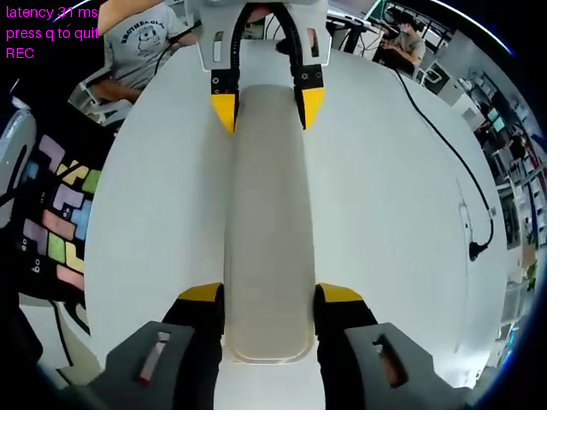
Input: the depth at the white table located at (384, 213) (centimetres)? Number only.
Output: 17
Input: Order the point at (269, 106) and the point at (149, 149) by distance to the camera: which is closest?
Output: point at (269, 106)
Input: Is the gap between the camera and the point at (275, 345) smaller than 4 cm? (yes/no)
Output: no
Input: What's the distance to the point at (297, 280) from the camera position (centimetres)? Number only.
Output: 9
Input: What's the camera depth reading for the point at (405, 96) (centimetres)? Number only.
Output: 28
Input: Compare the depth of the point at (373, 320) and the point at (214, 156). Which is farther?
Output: point at (214, 156)
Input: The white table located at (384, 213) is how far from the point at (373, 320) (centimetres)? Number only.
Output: 14
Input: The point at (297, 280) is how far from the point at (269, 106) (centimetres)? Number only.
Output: 14
